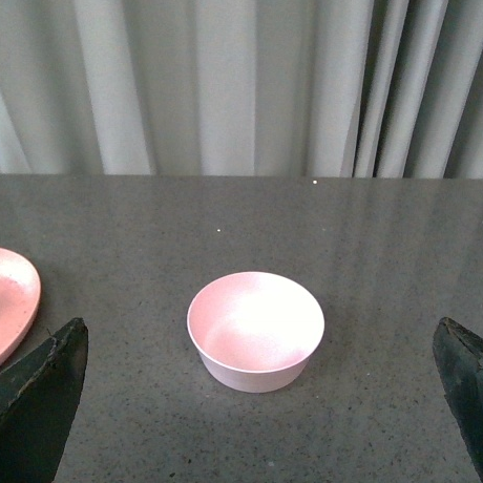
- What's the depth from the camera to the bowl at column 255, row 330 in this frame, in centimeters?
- 42.3 cm
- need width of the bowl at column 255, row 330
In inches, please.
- 4.7 in
